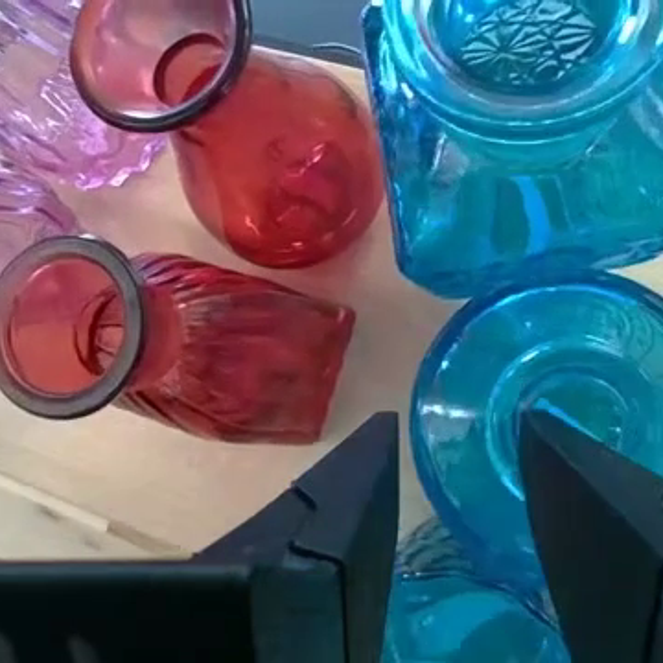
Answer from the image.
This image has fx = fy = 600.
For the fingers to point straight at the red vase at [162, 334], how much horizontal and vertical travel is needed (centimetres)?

left: 6.4, up: 1.0

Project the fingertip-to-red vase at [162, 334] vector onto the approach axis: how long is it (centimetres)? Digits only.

2.3

